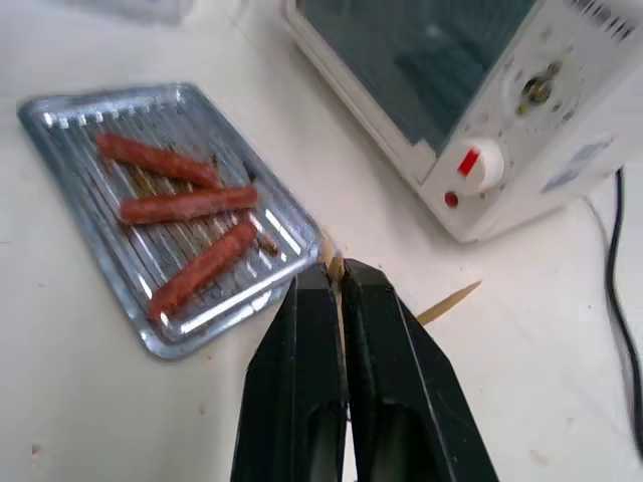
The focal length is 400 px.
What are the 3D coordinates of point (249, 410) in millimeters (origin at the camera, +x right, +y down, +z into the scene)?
(-10, 26, 60)

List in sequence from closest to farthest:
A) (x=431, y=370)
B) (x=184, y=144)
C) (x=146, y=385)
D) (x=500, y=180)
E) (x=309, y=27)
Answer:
(x=431, y=370)
(x=146, y=385)
(x=500, y=180)
(x=184, y=144)
(x=309, y=27)

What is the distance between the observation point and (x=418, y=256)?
1.053 ft

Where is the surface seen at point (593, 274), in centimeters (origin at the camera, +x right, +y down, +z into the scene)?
(24.8, 3.2, 34.9)

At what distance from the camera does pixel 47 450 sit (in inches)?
7.43

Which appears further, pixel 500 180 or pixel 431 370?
pixel 500 180

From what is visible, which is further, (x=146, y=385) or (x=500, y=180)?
(x=500, y=180)

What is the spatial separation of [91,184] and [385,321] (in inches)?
10.68

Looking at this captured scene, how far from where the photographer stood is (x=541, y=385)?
0.273 metres

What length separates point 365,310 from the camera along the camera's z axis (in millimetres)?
72

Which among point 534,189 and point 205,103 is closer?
point 534,189

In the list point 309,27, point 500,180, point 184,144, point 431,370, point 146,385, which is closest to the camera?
point 431,370

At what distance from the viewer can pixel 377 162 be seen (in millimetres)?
379

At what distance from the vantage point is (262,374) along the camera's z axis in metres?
0.064

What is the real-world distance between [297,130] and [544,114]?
8.48 inches

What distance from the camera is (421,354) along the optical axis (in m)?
0.065

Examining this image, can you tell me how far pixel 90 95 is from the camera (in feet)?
1.037

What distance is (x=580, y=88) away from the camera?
0.677 feet

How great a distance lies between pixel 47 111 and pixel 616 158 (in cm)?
43.5

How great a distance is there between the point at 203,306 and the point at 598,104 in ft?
0.829

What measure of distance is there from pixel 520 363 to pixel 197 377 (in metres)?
0.222

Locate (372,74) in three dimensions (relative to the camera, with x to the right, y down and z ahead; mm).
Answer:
(50, -144, 346)

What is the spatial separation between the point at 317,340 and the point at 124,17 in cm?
47.1
